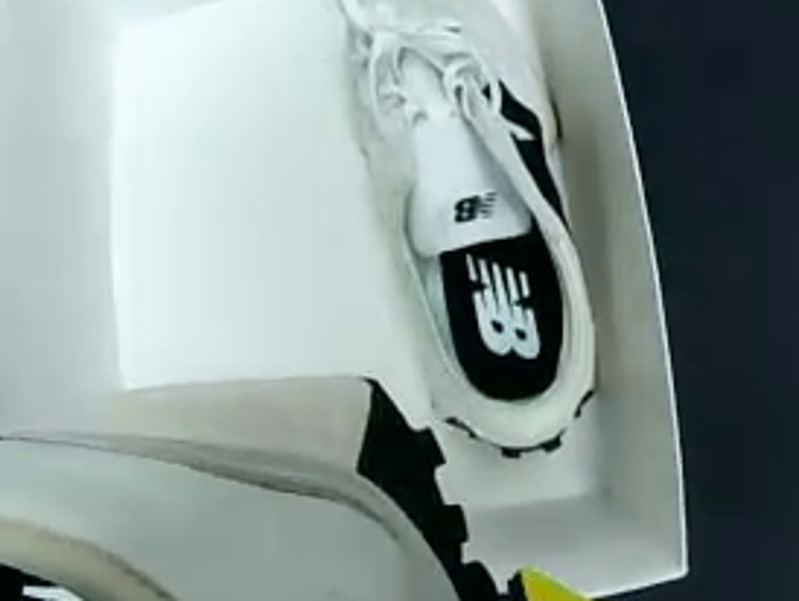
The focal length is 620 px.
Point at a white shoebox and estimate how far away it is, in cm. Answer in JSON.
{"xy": [173, 223], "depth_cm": 36.4}
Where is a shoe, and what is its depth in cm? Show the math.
Pixel: (459, 135)
Edge pixels: (389, 225), (558, 178)
Span in pixels = sqrt((558 - 389)^2 + (225 - 178)^2) = 175 px
Actual span: about 8.6 cm
Distance from the camera = focal length * actual span / span in pixels = 620 * 8.6 / 175 = 30.5 cm
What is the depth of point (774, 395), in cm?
35.9
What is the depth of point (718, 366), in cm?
36.0
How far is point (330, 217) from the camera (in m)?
0.36
